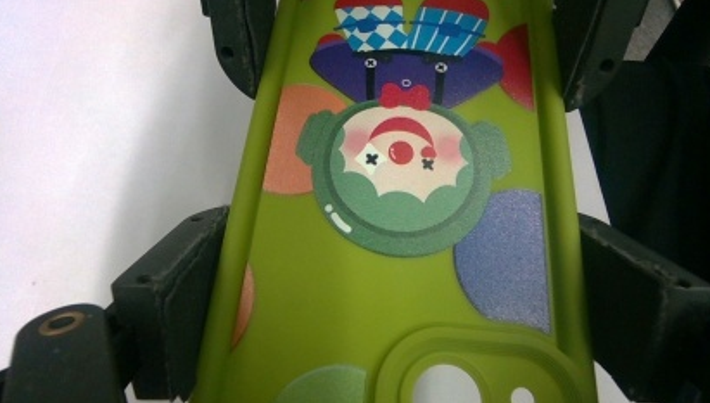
| lens-to-spot at pixel (242, 44) distance (mm) | 86 |
| lens-to-spot at pixel (240, 97) distance (mm) | 194 |
| lens-to-spot at pixel (7, 253) distance (mm) | 163 |
| lens-to-spot at pixel (218, 251) distance (mm) | 77 |
